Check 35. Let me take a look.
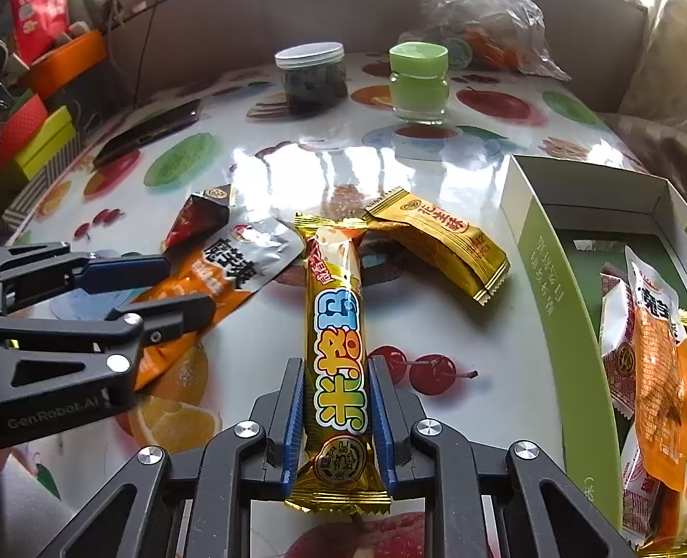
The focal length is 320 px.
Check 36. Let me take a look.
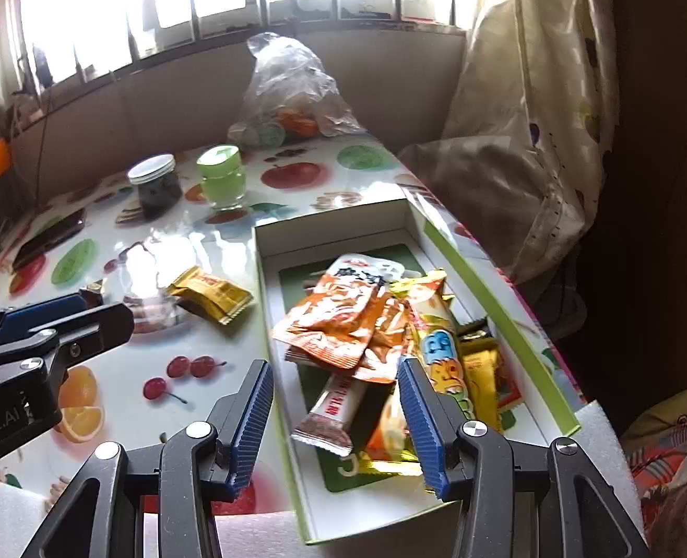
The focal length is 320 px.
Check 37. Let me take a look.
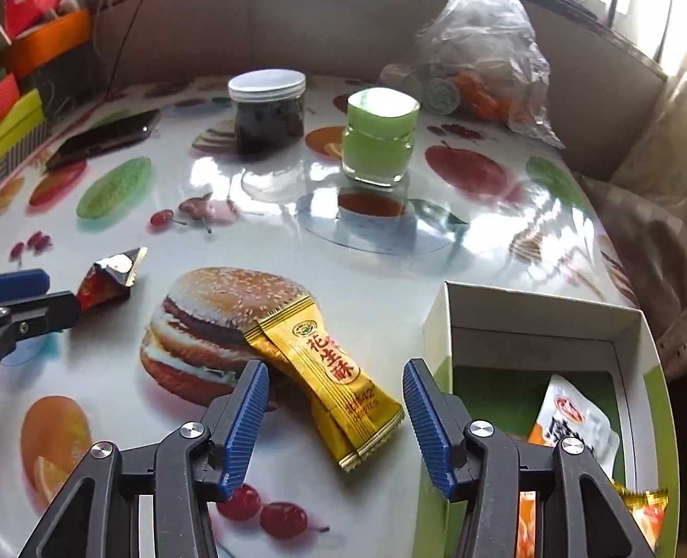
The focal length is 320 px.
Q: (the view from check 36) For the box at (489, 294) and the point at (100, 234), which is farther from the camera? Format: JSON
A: {"estimate": "point at (100, 234)"}
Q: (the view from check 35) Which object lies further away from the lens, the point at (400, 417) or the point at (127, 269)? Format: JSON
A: {"estimate": "point at (127, 269)"}
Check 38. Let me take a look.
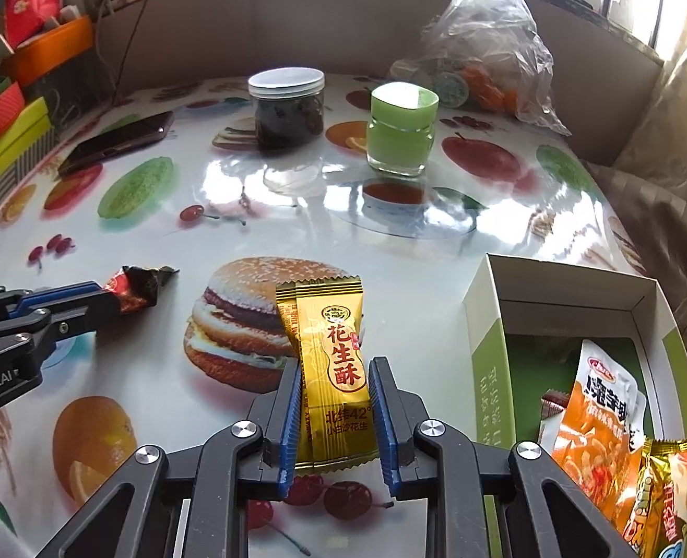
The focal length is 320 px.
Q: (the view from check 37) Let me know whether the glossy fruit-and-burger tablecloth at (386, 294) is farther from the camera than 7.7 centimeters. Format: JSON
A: {"estimate": true}
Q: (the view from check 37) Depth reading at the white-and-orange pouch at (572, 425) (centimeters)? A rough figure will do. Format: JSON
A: {"estimate_cm": 11}
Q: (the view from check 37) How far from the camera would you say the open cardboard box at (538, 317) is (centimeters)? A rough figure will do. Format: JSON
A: {"estimate_cm": 15}
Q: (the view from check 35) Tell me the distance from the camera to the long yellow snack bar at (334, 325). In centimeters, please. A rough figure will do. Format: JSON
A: {"estimate_cm": 12}
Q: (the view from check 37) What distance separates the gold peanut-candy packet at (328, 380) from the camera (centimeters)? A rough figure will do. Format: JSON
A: {"estimate_cm": 13}
